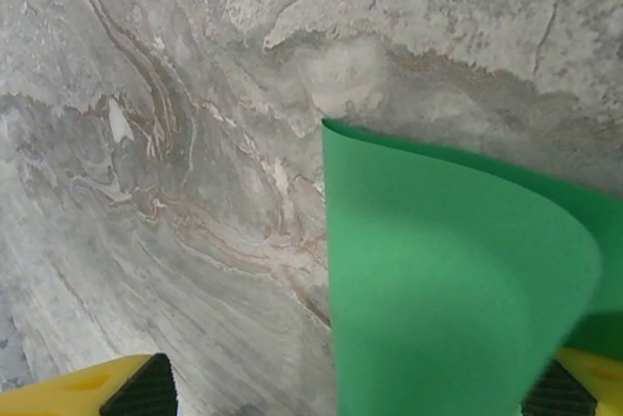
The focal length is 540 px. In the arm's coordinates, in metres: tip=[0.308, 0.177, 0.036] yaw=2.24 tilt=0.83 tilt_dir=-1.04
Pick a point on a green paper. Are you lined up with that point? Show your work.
Green paper: pixel (471, 260)
Spot straight below the gripper: (433, 321)
Gap right in the image ≈ 0.008 m
Gap up in the image ≈ 0.017 m
Image right, in the arm's axes = (cos(yaw), sin(yaw)) = (cos(2.24), sin(2.24)) = (-0.620, 0.784)
Image up, in the arm's axes = (-sin(yaw), cos(yaw)) = (-0.784, -0.620)
Move = gap right * image right + gap up * image up = 0.008 * (-0.620, 0.784) + 0.017 * (-0.784, -0.620) = (-0.018, -0.004) m
Goal = tip + move = (0.308, 0.177) + (-0.018, -0.004) = (0.290, 0.173) m
Distance to move = sqrt((-0.018)^2 + (-0.004)^2) = 0.018 m
Lined up (within 0.02 m)? 0.018 < 0.02, so yes
